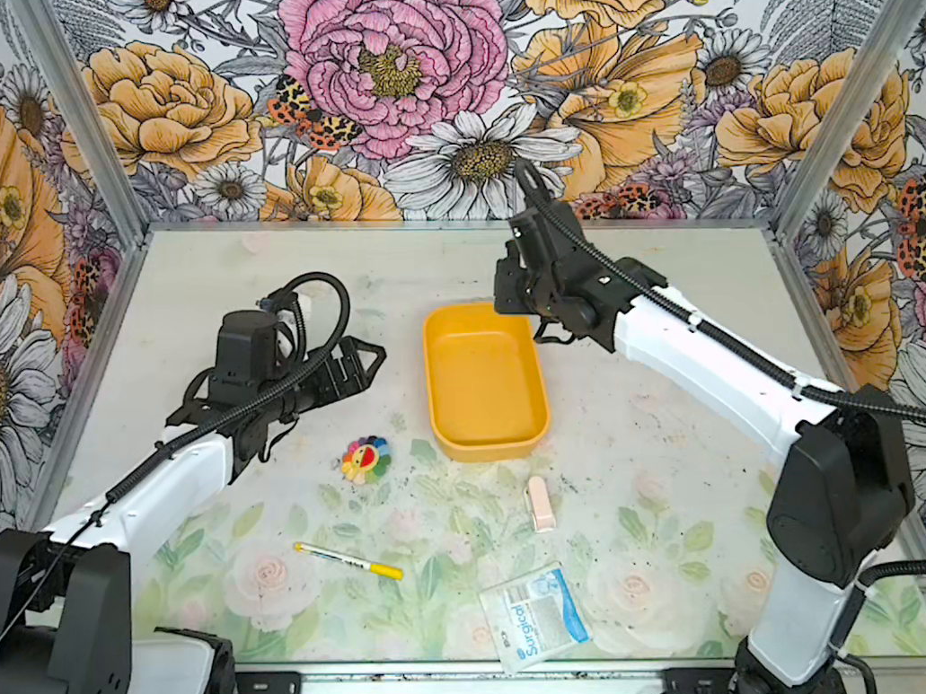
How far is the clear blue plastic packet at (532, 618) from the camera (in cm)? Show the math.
Physical size ≈ 11.0 cm
Opposite edges: (489, 633), (575, 602)
Size in the image = √((575 − 489)² + (633 − 602)²) = 91 px
Focal length ≈ 680 px
Depth = focal length × physical size ÷ size in the image = 680 × 11.0 ÷ 91 = 82.2 cm
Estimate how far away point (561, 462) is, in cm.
94.7
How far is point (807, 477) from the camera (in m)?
0.47
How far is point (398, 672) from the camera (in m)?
0.79
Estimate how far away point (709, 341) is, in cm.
56.0
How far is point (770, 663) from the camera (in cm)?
64.3
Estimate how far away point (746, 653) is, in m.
0.67
